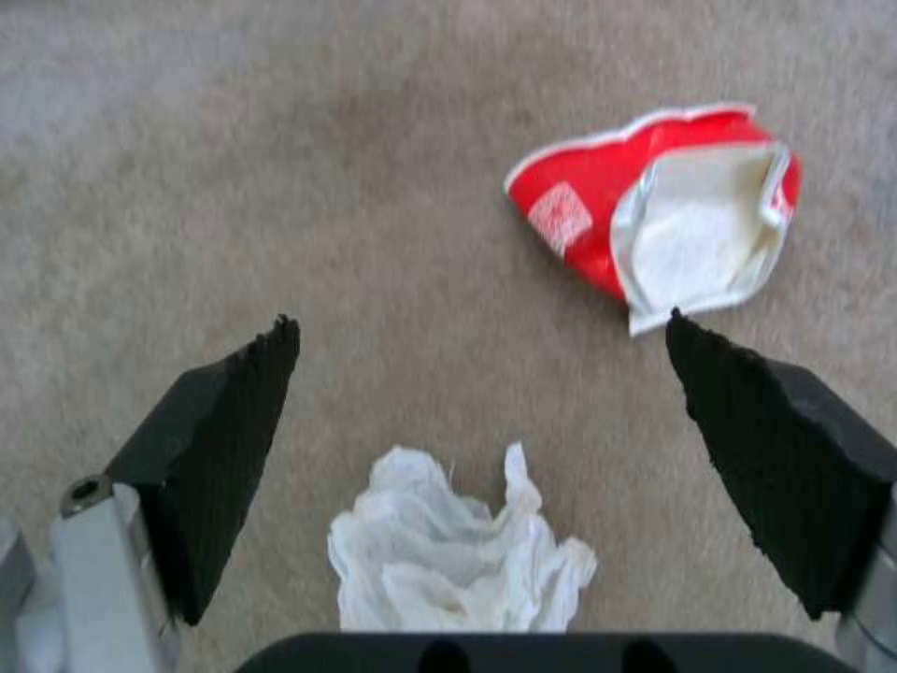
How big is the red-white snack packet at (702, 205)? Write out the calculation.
Actual span ≈ 13.2 cm
Edge pixels: (556, 252), (800, 174)
Span in pixels = √((800 - 556)² + (252 - 174)²) = 256 px
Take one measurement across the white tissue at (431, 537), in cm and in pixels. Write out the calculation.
Actual span ≈ 9.4 cm
Edge pixels: (329, 537), (553, 537)
Span in pixels = 553 - 329 = 224 px
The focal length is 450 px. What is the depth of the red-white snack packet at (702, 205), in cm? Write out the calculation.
Distance = focal length · actual span / span in pixels = 450 · 13.2 / 256 = 23.2 cm
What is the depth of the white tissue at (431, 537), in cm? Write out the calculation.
Distance = focal length · actual span / span in pixels = 450 · 9.4 / 224 = 18.9 cm
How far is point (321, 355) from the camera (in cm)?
25.5
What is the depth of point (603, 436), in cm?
23.0
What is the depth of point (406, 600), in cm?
18.0
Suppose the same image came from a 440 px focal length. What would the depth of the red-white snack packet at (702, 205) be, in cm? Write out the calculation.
Distance = focal length · actual span / span in pixels = 440 · 13.2 / 256 = 22.7 cm
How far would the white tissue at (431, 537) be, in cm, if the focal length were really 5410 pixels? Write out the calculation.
Distance = focal length · actual span / span in pixels = 5410 · 9.4 / 224 = 227.0 cm
